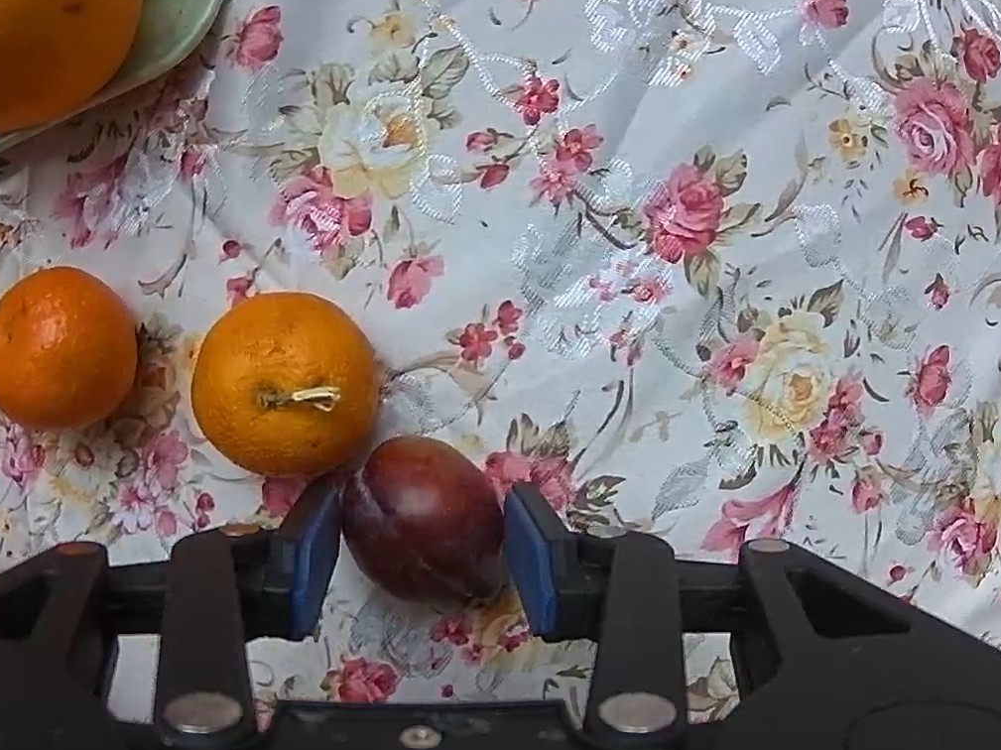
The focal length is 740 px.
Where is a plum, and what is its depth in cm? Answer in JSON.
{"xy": [426, 518], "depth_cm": 14.4}
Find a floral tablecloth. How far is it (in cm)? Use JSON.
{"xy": [703, 66], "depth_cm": 16.9}
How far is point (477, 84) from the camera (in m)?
0.175
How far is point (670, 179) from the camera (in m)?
0.170
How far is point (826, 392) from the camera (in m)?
0.165
